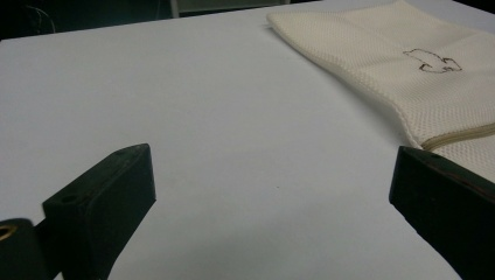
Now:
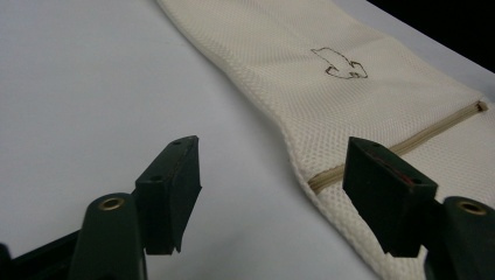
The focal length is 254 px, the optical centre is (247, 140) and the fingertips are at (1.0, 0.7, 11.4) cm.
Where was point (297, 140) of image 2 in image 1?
[409, 116]
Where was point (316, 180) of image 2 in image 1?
[428, 143]
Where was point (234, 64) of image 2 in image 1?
[347, 68]
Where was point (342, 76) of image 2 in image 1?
[436, 71]
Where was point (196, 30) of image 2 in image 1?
[309, 47]
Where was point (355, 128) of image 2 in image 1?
[457, 108]
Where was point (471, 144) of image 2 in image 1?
out of view
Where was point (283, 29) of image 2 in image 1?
[374, 38]
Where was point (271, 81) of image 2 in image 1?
[378, 77]
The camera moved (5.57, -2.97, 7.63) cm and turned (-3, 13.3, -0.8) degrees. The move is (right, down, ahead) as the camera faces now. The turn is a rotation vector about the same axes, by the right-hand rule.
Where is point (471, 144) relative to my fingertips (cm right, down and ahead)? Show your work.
Same point in image 1: out of view, so can't triangulate
Depth by eye: about 25.8 cm
Right of the camera = (x - centre x) * depth / focal length = (471 - 247) * 25.8 / 254 = 22.8 cm
Down from the camera = (y - centre y) * depth / focal length = (144 - 140) * 25.8 / 254 = 0.4 cm
From the fingertips = (right, down, depth) - fingertips = (22.8, 0.4, 25.8) - (1.0, 0.7, 11.4) = (21.8, -0.3, 14.4) cm
Is that point where the fingertips would close? no
